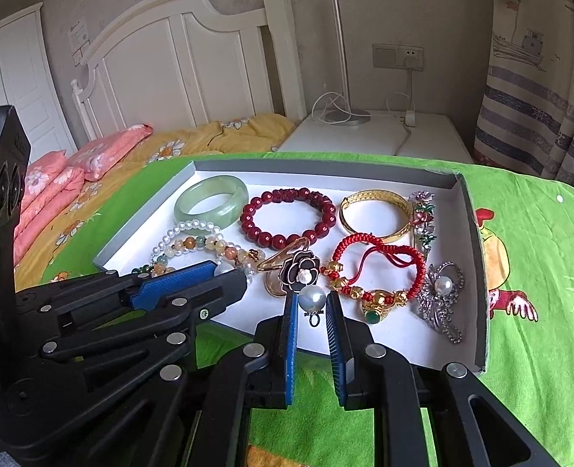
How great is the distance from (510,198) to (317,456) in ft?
0.913

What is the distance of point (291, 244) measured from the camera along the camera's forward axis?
0.193m

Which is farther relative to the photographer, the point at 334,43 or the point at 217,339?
the point at 334,43

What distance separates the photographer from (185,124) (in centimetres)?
112.4

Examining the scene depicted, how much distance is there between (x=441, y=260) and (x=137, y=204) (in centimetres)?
35.6

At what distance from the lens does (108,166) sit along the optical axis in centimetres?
102.1

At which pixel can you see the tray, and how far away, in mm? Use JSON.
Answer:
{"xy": [473, 277], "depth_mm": 129}

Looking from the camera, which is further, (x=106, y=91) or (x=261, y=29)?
(x=106, y=91)

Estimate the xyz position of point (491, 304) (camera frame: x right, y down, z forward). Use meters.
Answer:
(0.133, 0.047, 0.131)

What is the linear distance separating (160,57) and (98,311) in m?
1.249

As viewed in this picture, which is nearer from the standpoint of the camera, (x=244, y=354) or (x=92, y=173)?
(x=244, y=354)

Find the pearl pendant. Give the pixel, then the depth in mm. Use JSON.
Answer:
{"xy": [312, 299], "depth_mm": 120}

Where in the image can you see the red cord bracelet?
[378,266]

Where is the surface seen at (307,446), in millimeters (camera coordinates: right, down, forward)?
(8, 107, 101)

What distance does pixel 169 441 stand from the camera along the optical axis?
0.146 feet

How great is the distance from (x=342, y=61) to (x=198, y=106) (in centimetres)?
66.0

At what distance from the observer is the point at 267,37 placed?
2.505 feet

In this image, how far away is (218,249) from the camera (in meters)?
0.196

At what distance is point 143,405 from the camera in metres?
0.052

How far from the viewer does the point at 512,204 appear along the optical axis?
190mm
